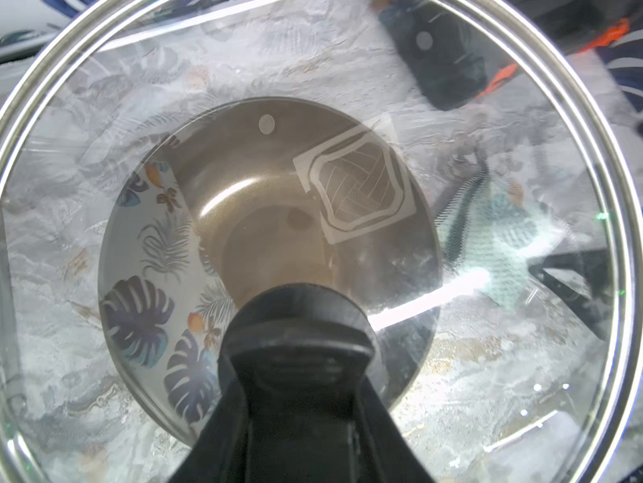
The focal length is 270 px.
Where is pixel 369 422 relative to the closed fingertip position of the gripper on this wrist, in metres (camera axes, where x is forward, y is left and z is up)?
(-0.024, -0.019, 0.002)

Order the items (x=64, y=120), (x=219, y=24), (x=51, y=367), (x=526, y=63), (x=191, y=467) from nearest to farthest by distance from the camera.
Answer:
(x=191, y=467) < (x=526, y=63) < (x=51, y=367) < (x=64, y=120) < (x=219, y=24)

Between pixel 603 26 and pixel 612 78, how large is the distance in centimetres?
10.8

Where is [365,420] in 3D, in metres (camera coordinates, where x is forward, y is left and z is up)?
(0.075, -0.011, -0.044)

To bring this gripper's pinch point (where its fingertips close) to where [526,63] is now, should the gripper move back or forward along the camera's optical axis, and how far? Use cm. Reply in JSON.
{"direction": "forward", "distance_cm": 2.1}

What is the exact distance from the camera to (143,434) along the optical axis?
0.928 ft

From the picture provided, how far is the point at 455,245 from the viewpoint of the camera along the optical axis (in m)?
0.361

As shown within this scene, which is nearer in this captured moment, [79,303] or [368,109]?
[79,303]

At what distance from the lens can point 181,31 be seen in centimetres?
35.8

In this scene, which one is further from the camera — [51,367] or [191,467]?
[51,367]

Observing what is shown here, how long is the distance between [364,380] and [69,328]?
361 millimetres

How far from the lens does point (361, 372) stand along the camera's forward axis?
78 millimetres

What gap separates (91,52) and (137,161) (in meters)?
0.236

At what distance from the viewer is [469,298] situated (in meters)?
0.356

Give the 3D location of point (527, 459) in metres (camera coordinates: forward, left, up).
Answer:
(0.338, -0.235, -0.234)

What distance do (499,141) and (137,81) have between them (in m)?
0.510

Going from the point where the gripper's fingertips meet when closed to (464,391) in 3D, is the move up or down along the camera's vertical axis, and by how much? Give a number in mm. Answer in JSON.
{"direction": "down", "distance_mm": 119}

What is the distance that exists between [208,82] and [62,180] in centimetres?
21.5

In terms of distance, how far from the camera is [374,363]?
8.0 centimetres

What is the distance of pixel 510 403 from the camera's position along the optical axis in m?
0.345

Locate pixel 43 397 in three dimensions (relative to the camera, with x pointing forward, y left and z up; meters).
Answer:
(0.273, 0.294, -0.154)

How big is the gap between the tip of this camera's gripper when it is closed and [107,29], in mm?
172

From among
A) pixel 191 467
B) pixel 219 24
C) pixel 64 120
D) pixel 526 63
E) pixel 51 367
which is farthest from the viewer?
pixel 219 24

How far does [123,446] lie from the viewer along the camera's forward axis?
0.279m

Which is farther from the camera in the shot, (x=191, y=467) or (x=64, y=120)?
(x=64, y=120)

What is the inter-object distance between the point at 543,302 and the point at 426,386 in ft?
0.608

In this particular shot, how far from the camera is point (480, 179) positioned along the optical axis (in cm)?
37.9
